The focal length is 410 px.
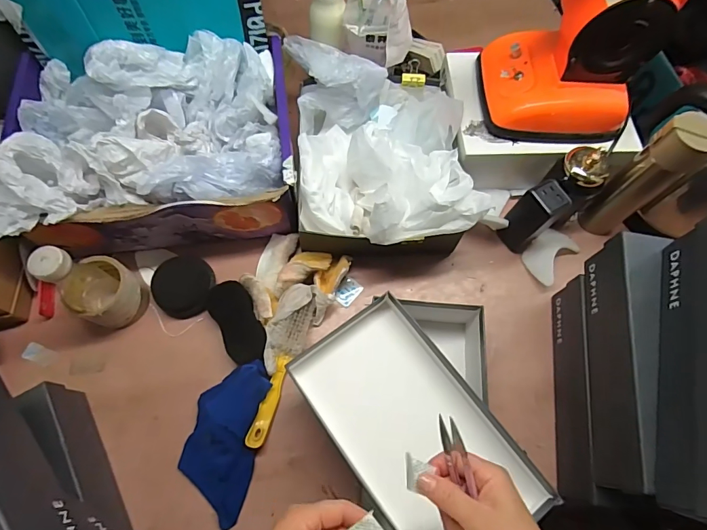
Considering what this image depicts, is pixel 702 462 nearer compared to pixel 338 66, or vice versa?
pixel 702 462

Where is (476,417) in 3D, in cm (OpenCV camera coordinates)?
(15.4, 19.1, 51.8)

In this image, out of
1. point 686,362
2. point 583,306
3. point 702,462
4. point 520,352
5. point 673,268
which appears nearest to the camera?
point 702,462

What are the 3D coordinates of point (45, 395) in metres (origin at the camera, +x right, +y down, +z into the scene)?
(-0.380, 0.161, 0.513)

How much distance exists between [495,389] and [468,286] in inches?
6.53

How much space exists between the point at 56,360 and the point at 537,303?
752mm

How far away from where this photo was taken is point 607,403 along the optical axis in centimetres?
49.3

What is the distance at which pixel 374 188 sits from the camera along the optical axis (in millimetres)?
624

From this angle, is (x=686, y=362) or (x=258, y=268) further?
(x=258, y=268)

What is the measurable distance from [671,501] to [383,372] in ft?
1.03

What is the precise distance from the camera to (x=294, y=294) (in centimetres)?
63.1

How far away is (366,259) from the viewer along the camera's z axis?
2.263 ft

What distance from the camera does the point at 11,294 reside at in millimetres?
610

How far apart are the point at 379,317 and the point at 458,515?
269 mm

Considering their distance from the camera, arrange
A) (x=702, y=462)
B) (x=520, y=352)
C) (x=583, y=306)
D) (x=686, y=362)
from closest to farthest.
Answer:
(x=702, y=462) → (x=686, y=362) → (x=583, y=306) → (x=520, y=352)

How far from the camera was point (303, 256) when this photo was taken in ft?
2.16

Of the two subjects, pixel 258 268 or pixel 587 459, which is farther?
pixel 258 268

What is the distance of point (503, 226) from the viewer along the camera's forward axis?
67.4 centimetres

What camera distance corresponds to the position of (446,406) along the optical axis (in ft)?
1.74

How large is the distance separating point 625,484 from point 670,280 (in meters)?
0.23

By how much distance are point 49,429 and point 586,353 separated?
0.68 m

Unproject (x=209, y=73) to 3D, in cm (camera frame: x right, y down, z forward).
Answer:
(-21.9, -29.2, 63.4)

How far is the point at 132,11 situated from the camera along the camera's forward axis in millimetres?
596
